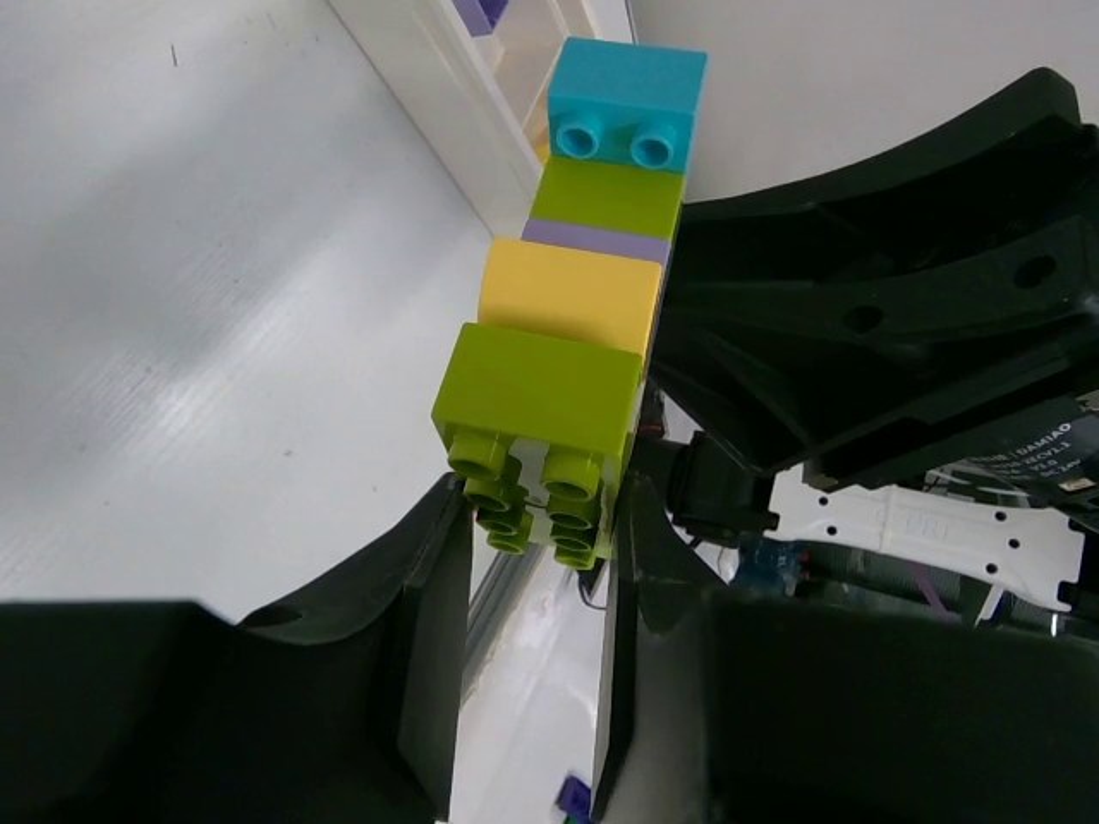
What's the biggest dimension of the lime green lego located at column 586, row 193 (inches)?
About 1.2 in.
